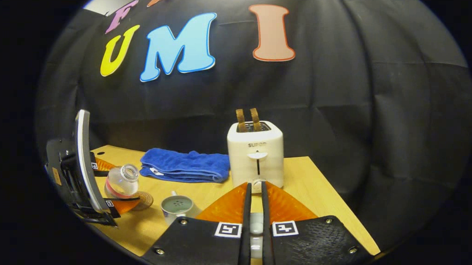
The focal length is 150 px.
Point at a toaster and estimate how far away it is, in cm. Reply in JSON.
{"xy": [254, 147], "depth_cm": 29.0}
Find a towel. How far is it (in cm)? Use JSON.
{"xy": [193, 166], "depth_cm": 40.6}
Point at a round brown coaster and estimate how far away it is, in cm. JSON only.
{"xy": [145, 196], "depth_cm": 24.3}
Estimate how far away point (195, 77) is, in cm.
48.6
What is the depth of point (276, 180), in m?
0.31
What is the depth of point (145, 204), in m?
0.21
